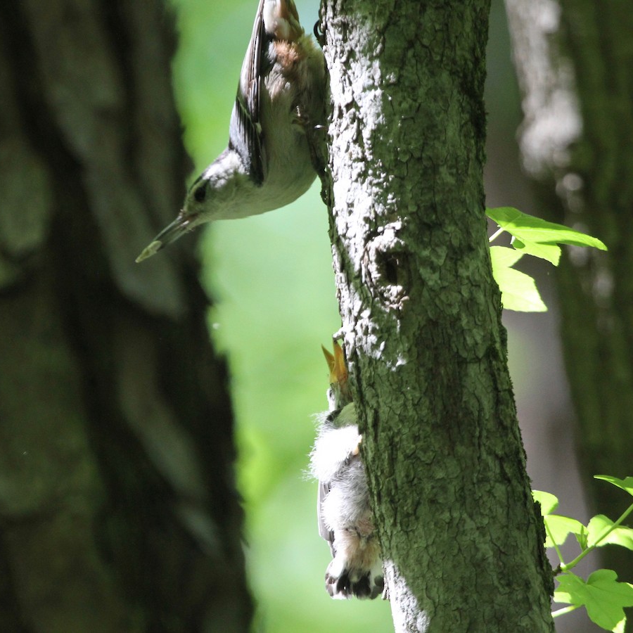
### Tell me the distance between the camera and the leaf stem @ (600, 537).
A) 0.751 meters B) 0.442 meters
B

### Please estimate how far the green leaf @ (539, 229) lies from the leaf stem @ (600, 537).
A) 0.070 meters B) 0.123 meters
B

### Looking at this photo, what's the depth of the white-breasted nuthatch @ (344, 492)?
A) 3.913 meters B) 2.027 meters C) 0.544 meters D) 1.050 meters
C

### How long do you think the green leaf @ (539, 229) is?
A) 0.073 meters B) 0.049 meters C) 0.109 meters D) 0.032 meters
B

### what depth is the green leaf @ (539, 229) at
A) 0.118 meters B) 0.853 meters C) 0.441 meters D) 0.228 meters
C

